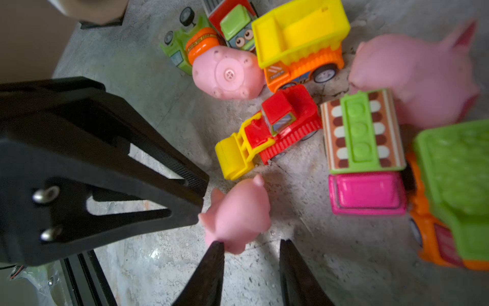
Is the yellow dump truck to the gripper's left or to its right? right
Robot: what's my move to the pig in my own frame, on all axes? left 0.6cm / up 1.7cm / forward 0.7cm
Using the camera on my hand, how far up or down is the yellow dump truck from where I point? up 9.6cm
